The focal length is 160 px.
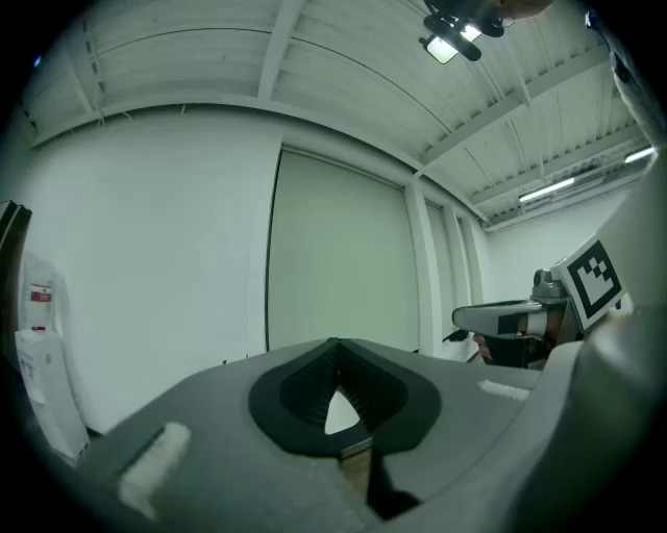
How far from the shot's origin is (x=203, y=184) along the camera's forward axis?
743mm

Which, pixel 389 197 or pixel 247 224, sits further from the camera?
pixel 389 197

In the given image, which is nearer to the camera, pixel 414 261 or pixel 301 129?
pixel 301 129

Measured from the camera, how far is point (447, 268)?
6.707 feet

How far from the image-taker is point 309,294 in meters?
1.105

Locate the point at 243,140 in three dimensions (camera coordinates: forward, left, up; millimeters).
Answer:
(895, 673, 912)

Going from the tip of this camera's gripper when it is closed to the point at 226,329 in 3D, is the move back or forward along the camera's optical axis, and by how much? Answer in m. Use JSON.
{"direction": "forward", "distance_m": 0.578}

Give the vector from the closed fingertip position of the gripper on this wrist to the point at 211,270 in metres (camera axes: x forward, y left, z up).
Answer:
(0.600, 0.660, 0.012)

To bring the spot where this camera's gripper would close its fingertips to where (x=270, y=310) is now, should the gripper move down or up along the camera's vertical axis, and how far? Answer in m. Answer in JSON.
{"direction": "down", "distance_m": 0.269}

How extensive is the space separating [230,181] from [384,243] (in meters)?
1.370

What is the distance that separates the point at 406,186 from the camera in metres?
1.789

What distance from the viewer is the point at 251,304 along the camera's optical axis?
2.531ft

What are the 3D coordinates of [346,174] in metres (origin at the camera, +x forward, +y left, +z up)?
(1.468, -0.126, 0.894)

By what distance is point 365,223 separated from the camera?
144.5 centimetres

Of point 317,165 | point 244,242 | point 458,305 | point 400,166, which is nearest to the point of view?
point 244,242

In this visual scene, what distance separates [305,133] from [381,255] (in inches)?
51.48

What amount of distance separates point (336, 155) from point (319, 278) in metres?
1.194

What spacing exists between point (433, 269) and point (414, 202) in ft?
2.696

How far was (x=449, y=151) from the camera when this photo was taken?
129.9 cm

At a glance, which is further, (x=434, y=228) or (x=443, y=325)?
(x=434, y=228)

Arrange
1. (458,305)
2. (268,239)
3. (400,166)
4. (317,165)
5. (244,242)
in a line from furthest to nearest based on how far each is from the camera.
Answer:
(458,305)
(400,166)
(317,165)
(268,239)
(244,242)

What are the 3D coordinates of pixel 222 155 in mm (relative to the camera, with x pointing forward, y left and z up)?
(814, 759, 730)

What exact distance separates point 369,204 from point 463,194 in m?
2.160

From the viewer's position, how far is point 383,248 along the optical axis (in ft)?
4.874

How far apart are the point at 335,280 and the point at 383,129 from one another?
160.9 centimetres

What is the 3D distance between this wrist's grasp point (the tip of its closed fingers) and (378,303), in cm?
133.7

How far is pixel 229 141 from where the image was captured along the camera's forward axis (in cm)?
84.6
